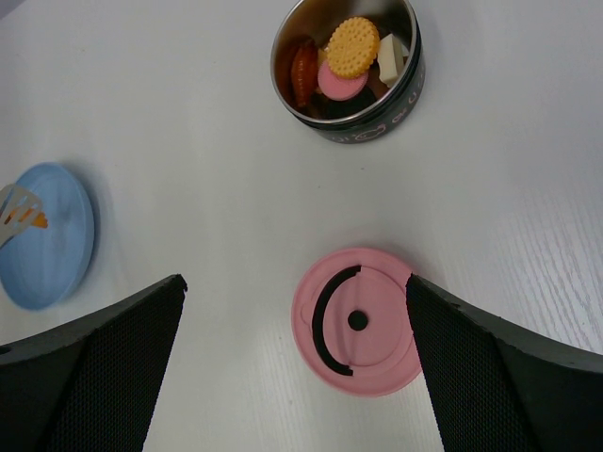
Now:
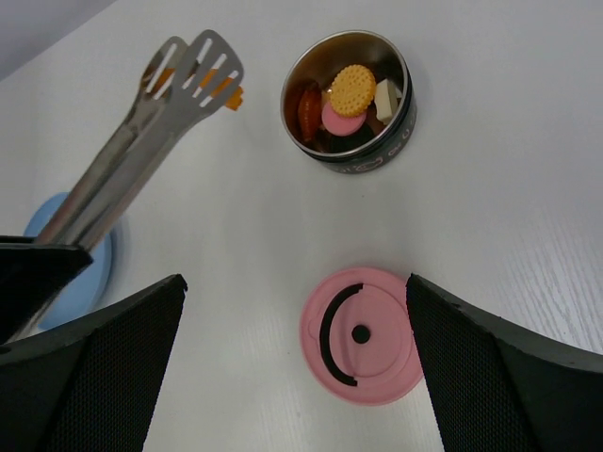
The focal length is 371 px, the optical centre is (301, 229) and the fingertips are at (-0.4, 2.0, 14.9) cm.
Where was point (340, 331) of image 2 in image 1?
[335, 316]
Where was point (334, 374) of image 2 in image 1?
[328, 363]
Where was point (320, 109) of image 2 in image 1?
[316, 70]
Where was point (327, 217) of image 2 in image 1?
[323, 191]
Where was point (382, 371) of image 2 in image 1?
[381, 360]
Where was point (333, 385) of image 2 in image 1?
[326, 374]
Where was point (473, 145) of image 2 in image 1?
[488, 111]
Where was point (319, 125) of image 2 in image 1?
[315, 88]
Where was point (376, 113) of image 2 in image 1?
[379, 74]
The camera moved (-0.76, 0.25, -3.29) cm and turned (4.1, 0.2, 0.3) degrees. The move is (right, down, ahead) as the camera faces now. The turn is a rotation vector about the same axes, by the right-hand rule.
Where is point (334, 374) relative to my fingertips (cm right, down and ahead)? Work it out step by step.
Match in image 1: (328, 363)
Lens distortion: small
Corrected for the turn = (328, 363) rotated by (-4.1, -0.2, -0.3) degrees = (328, 394)
Shift in y = 394 - 374 = 20 px
Pixels from centre = 394 - 229 = 165 px
Depth = (focal length * move down - pixels from centre * move ahead) / shift = (371 * 0.25 - 165 * (-3.29)) / 20 = (92.75 - (-542.85)) / 20 = 635.6 / 20 = 31.8 cm
Right of the camera = (x - centre x) * depth / focal length = (334 - 301) * 31.8 / 371 = 2.8 cm
Down from the camera = (y - centre y) * depth / focal length = (374 - 229) * 31.8 / 371 = 12.4 cm
Offset = (right, down, depth) - fingertips = (2.8, 12.4, 31.8) - (-0.4, 2.0, 14.9) = (3.2, 10.4, 16.9) cm
Would closing now pinch that exact spot? no
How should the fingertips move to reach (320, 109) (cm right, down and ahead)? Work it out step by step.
Match in image 1: (316, 70)
Lens distortion: small
Corrected for the turn = (316, 70) rotated by (-4.1, -0.2, -0.3) degrees = (314, 100)
Shift in y = 100 - 109 = -9 px, too small to triangulate
Depth ~ 37.1 cm
Right of the camera = (x - centre x) * depth / focal length = (320 - 301) * 37.1 / 371 = 1.9 cm
Down from the camera = (y - centre y) * depth / focal length = (109 - 229) * 37.1 / 371 = -12.0 cm
Offset = (right, down, depth) - fingertips = (1.9, -12.0, 37.1) - (-0.4, 2.0, 14.9) = (2.3, -14.0, 22.2) cm
Would closing now pinch that exact spot? no
